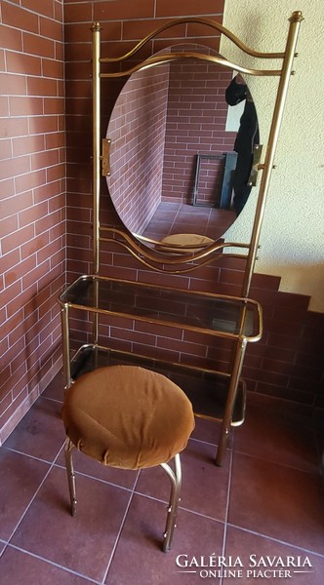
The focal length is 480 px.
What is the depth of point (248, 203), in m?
1.570
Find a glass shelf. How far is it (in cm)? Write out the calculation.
Location: (167, 306)
Edges: (65, 289), (261, 322)
Size in pixels = sqrt((261 - 65)^2 + (322 - 289)^2) = 199 px
Actual size: about 66.1 cm
Distance = focal length * actual size / size in pixels = 480 * 66.1 / 199 = 159.4 cm
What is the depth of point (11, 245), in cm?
148.6
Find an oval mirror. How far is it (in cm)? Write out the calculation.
Location: (181, 150)
Edges: (167, 244), (196, 45)
Size in pixels = sqrt((196 - 167)^2 + (244 - 45)^2) = 201 px
Actual size: about 65.0 cm
Distance = focal length * actual size / size in pixels = 480 * 65.0 / 201 = 155.2 cm
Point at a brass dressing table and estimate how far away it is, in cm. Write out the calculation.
Location: (173, 261)
Edges: (200, 19), (216, 460)
Size in pixels = sqrt((216 - 200)^2 + (460 - 19)^2) = 441 px
Actual size: about 149.0 cm
Distance = focal length * actual size / size in pixels = 480 * 149.0 / 441 = 162.2 cm
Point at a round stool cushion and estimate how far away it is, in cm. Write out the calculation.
Location: (127, 416)
Edges: (62, 407), (193, 427)
Size in pixels = sqrt((193 - 62)^2 + (427 - 407)^2) = 133 px
Actual size: about 34.4 cm
Distance = focal length * actual size / size in pixels = 480 * 34.4 / 133 = 124.2 cm
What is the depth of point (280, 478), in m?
1.595
